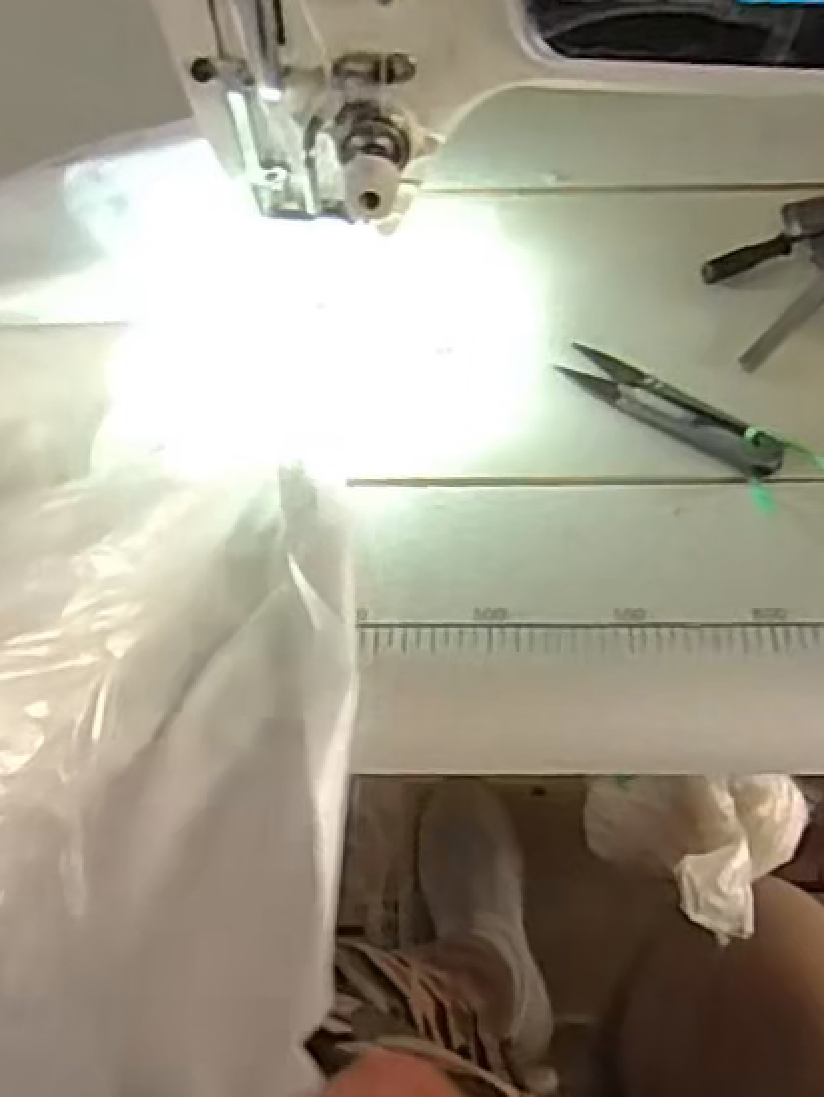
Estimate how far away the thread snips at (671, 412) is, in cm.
46.0
